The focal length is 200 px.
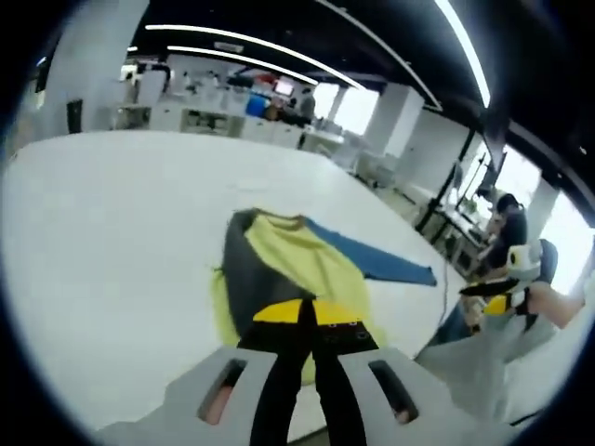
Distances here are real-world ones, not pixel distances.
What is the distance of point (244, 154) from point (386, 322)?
2.688ft

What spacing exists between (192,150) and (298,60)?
18.994 ft

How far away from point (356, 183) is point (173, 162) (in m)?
0.896

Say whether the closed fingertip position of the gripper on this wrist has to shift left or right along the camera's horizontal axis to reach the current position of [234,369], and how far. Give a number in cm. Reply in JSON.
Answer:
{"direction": "left", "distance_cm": 2.2}

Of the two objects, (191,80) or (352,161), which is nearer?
(352,161)

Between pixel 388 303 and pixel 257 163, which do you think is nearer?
pixel 388 303

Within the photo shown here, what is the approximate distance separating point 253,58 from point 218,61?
106.8 centimetres

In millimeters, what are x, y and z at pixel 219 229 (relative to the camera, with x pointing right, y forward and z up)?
(-179, 384, -22)

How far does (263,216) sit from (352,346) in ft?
1.380

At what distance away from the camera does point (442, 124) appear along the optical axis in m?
3.577

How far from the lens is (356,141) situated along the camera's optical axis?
8.023 feet

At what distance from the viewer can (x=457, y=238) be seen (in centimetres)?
172.3

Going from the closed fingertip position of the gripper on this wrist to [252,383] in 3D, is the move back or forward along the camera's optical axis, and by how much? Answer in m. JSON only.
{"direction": "back", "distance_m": 0.082}

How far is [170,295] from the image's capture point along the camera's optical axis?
0.222 meters

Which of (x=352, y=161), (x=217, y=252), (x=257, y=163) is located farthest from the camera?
(x=352, y=161)

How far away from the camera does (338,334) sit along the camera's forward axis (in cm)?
7.2

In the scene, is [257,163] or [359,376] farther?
[257,163]

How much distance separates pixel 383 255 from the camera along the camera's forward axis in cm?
52.5

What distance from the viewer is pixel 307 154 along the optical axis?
122.3cm

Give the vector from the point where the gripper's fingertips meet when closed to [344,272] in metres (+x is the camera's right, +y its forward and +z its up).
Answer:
(0.083, 0.273, -0.063)

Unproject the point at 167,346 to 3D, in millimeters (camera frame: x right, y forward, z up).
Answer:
(-172, 160, -159)

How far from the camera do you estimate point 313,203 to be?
2.113ft

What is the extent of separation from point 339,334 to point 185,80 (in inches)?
260.84

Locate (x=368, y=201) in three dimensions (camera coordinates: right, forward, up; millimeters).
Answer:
(291, 883, 80)

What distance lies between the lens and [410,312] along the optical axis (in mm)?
361

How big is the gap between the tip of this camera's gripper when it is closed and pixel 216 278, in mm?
214

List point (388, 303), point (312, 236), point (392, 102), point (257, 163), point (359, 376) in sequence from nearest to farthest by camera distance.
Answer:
point (359, 376), point (388, 303), point (312, 236), point (257, 163), point (392, 102)
